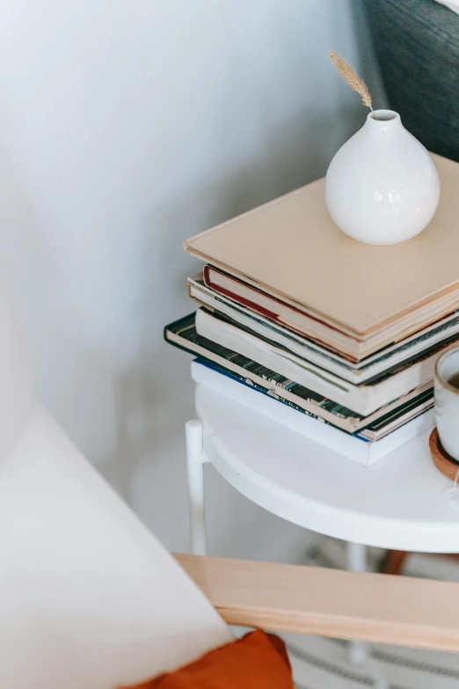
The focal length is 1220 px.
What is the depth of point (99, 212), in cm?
118.2
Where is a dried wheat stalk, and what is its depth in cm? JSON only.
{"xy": [352, 77], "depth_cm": 104.6}
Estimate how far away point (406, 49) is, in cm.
119.6
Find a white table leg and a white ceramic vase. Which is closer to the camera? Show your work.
White table leg: at (195, 486), depth ≈ 115.9 cm
White ceramic vase: at (382, 182), depth ≈ 103.8 cm
Compare the depths: 103.8 < 115.9
Closer: white ceramic vase
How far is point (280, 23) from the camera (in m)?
1.259
